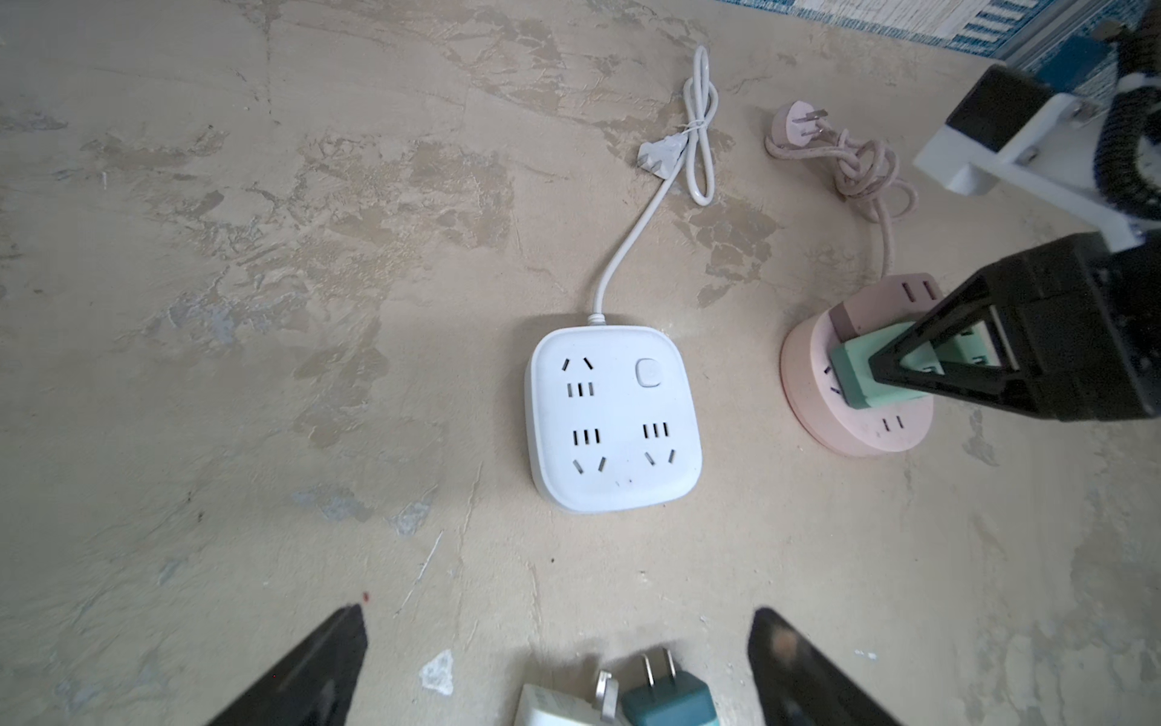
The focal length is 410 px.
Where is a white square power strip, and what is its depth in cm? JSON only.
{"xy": [614, 440], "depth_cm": 22.5}
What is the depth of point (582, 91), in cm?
34.9
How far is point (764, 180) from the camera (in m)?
0.364
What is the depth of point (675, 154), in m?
0.322
